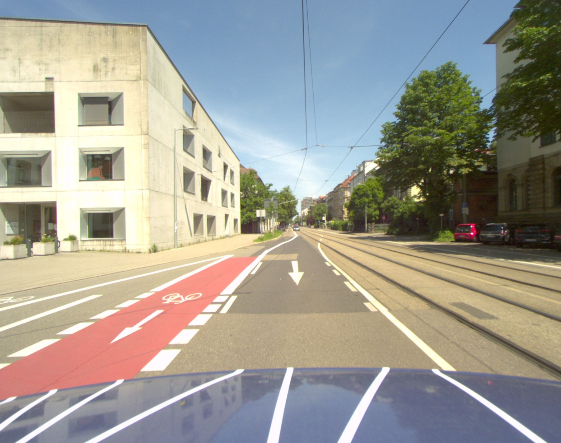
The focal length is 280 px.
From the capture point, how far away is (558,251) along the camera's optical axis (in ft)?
43.1

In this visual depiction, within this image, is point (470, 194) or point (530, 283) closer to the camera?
point (530, 283)

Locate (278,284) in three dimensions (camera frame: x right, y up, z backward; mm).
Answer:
(-64, -1785, -7999)

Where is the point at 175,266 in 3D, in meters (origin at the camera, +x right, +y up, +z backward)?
(-4.82, -2.08, -13.14)

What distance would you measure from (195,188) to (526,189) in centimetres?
2887

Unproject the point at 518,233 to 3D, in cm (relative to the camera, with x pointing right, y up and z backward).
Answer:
(1382, -70, -1594)

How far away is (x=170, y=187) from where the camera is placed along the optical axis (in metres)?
20.3

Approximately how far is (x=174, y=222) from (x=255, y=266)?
11.1m

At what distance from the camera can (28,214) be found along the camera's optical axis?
64.3ft

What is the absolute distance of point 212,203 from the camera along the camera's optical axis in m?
30.6

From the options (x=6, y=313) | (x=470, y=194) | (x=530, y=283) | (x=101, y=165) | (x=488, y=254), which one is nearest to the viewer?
(x=6, y=313)

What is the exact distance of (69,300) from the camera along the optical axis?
7174 mm

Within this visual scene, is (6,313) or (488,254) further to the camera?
(488,254)

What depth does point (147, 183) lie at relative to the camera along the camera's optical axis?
1715 cm

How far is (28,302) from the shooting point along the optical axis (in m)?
7.13

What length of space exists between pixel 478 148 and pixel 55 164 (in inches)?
1199

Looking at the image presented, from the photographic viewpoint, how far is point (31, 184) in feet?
65.4

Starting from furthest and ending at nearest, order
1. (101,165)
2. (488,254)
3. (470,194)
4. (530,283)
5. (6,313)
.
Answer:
1. (470,194)
2. (101,165)
3. (488,254)
4. (530,283)
5. (6,313)

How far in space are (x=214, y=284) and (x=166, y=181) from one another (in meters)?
13.4

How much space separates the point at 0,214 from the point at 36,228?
251cm

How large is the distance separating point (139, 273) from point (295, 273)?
619 centimetres

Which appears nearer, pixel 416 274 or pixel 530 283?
pixel 530 283

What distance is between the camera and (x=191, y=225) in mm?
24092
